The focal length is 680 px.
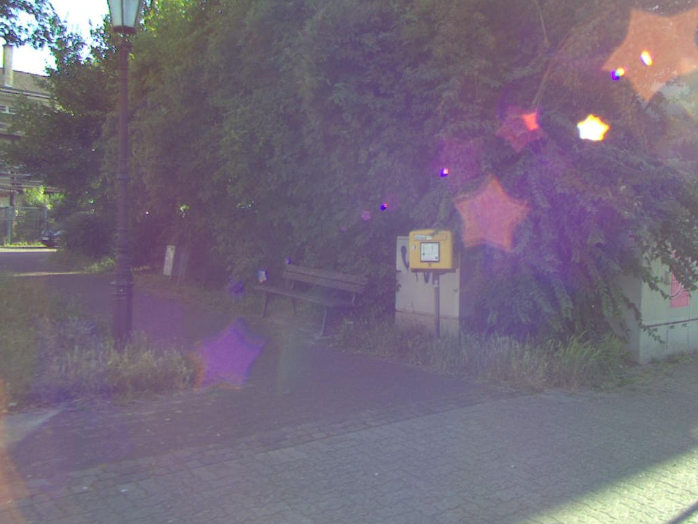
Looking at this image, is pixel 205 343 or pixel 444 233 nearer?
pixel 444 233

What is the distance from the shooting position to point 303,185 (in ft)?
31.2

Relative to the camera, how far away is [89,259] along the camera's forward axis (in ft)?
56.9

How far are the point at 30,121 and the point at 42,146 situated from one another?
1575 millimetres

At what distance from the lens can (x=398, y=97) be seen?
8.10m

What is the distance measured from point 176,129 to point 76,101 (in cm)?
710

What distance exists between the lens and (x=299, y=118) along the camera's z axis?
973 cm

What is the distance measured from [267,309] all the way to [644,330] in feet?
18.9

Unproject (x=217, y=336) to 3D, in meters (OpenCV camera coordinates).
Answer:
(-1.75, 0.94, 8.94)

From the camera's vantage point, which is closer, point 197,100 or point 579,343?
point 579,343

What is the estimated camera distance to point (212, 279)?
49.0 ft

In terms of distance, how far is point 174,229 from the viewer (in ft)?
46.0

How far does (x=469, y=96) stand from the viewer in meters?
7.56

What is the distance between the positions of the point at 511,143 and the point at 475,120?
609 mm

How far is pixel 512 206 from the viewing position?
7077mm

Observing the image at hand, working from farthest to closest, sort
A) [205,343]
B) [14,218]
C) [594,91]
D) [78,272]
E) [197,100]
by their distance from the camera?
[14,218] → [78,272] → [197,100] → [205,343] → [594,91]

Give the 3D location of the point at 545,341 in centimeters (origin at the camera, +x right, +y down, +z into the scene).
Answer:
(207, 81, 736)

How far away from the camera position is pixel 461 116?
7.48m

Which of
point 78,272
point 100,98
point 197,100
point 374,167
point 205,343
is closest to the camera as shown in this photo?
point 205,343

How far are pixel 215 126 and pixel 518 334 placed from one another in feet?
20.9

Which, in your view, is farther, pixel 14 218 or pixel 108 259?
pixel 14 218

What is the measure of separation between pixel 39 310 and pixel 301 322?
370cm

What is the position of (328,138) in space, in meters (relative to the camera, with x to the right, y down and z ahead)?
(-0.29, -1.66, 9.44)
